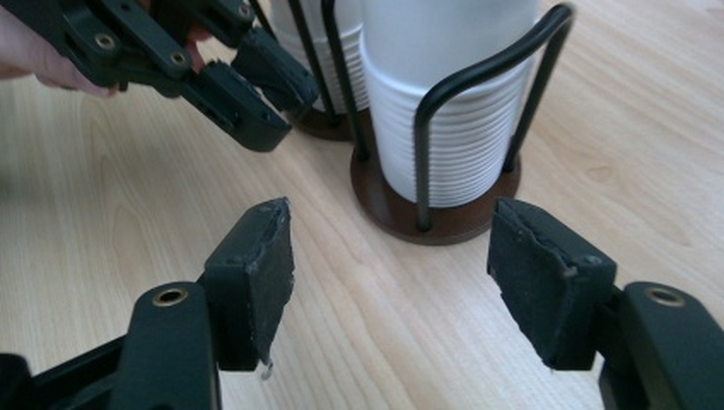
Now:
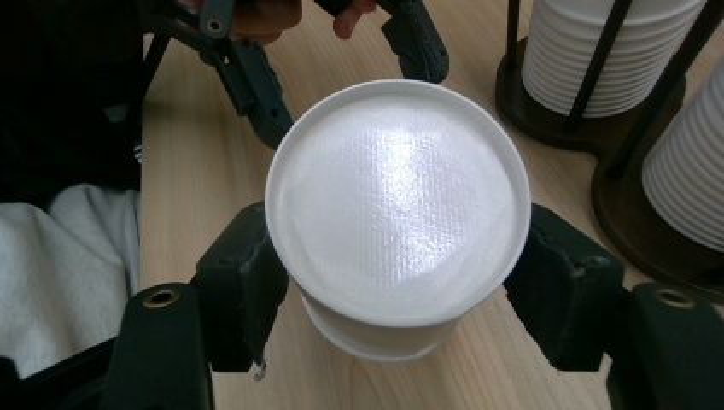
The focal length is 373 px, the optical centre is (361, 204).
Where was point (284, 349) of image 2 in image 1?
hidden
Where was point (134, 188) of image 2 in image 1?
out of view
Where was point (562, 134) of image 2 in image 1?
[329, 130]
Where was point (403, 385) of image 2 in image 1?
hidden
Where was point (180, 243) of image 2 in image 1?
[0, 288]
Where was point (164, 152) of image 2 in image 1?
out of view
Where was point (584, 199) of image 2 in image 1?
[350, 181]
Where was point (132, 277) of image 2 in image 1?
out of view
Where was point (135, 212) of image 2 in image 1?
out of view
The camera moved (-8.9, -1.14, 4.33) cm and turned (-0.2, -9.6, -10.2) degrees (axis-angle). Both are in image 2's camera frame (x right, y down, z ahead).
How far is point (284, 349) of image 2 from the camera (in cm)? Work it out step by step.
In image 1: hidden, so can't triangulate
Depth ≈ 20.6 cm
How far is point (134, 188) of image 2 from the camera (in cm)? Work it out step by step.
In image 1: out of view, so can't triangulate
Depth ≈ 35.6 cm
